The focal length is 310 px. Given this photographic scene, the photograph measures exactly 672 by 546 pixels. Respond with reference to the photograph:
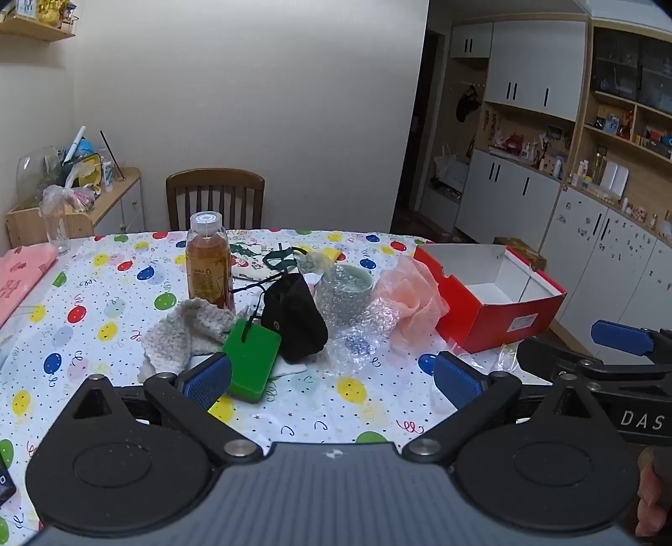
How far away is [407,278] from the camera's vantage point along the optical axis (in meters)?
0.498

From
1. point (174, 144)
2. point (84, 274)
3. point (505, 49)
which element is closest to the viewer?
point (84, 274)

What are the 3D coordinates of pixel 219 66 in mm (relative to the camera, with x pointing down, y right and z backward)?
(-908, -486, -1043)

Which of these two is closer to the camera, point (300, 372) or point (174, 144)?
point (300, 372)

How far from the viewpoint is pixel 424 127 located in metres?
3.054

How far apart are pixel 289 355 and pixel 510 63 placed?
9.266 ft

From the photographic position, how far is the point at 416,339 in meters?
0.482

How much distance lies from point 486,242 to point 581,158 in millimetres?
1131

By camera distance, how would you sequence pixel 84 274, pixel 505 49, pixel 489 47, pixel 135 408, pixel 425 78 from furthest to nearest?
pixel 425 78 → pixel 489 47 → pixel 505 49 → pixel 84 274 → pixel 135 408

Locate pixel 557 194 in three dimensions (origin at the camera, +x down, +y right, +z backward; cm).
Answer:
(-61.3, 157.7, -175.4)

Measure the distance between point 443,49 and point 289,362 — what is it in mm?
3484

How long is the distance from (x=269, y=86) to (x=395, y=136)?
0.672 m

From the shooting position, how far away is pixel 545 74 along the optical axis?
5.134 feet

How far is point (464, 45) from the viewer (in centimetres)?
226.4

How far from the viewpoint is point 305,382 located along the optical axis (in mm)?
419

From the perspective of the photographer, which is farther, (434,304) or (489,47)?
(489,47)

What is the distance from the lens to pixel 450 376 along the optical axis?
12.0cm

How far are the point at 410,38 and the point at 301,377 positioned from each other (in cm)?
159.3

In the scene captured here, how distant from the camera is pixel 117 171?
41.34 inches

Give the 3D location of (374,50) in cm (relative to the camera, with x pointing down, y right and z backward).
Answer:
(-108.8, 19.2, -118.6)

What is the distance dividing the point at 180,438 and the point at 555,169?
254.9 centimetres

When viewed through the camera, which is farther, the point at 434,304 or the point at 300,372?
the point at 434,304

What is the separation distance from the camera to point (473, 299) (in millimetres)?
455
